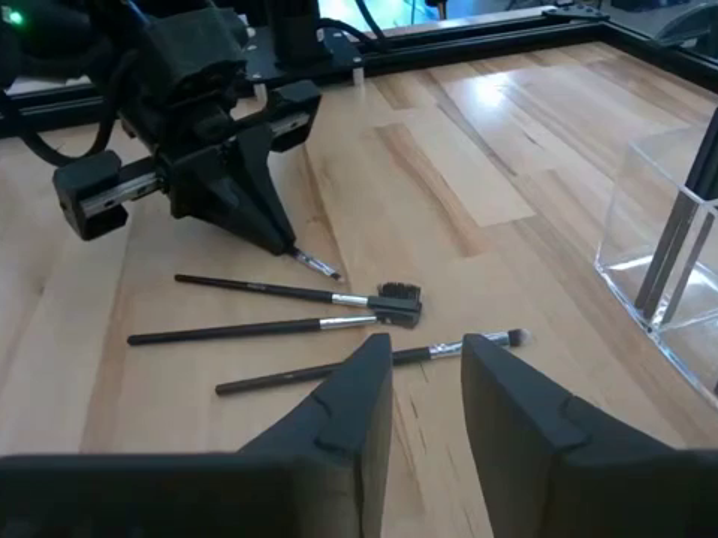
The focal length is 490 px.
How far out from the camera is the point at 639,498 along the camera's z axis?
46 mm

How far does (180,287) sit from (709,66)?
50.6cm

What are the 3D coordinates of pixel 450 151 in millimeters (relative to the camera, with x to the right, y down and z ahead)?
(76, -97, 397)

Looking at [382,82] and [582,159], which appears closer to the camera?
[582,159]

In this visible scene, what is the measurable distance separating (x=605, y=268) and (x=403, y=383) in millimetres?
140

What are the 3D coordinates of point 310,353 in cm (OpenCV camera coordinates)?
(-2.4, 4.3, 25.0)

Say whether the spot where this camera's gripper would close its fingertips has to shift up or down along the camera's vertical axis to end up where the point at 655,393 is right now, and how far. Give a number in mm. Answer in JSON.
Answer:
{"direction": "down", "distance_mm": 37}

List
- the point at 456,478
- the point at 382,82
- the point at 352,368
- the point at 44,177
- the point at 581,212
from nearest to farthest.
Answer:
the point at 352,368 < the point at 456,478 < the point at 581,212 < the point at 44,177 < the point at 382,82

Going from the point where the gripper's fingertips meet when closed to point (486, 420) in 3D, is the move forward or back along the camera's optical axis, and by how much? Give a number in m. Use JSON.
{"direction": "back", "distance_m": 0.021}

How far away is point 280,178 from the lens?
38.9cm

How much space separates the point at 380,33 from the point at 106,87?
1.147 feet

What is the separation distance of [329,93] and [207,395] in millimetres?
375

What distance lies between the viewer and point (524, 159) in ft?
1.240

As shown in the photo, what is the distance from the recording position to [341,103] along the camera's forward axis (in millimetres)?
493

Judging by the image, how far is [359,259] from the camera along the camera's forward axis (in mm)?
303

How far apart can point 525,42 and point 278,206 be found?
0.417 meters

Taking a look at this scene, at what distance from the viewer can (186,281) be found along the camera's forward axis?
0.302 m

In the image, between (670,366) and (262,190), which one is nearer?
(670,366)

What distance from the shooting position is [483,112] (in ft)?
1.464

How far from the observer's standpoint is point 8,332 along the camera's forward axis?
0.285 meters

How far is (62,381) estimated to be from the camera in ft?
0.828

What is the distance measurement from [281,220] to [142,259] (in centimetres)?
9.7

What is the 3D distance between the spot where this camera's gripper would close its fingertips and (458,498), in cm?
10.8

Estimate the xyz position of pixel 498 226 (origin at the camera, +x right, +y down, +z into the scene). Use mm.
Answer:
(92, -28, 314)

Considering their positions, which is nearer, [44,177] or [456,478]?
[456,478]

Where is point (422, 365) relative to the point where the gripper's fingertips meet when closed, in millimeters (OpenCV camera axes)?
(15, 28, 129)

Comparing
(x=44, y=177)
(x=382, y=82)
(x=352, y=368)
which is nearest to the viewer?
(x=352, y=368)
